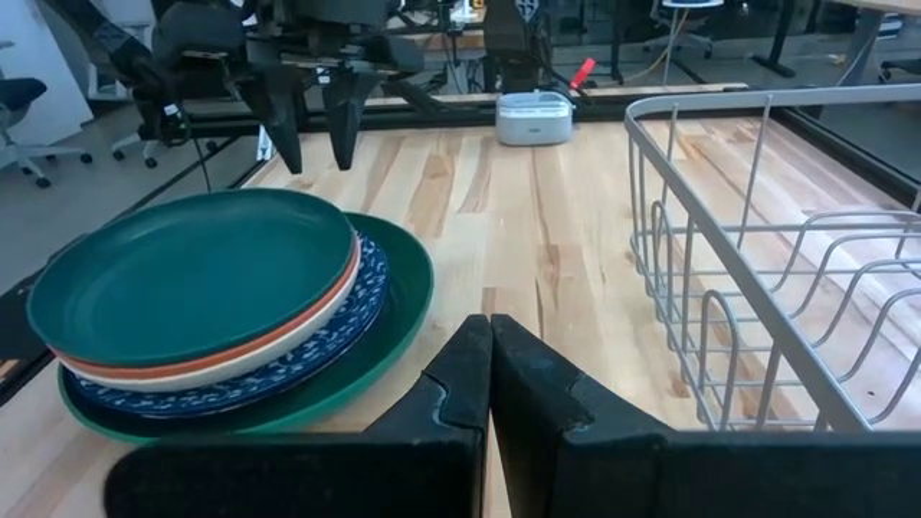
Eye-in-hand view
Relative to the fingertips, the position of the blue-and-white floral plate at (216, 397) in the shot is lower.
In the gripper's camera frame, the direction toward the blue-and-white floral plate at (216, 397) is down.
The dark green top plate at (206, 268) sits 301 mm from the gripper's fingertips.
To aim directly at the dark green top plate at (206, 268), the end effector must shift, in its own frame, down.
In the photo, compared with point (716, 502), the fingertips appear higher.
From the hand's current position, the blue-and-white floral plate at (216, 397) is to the left.
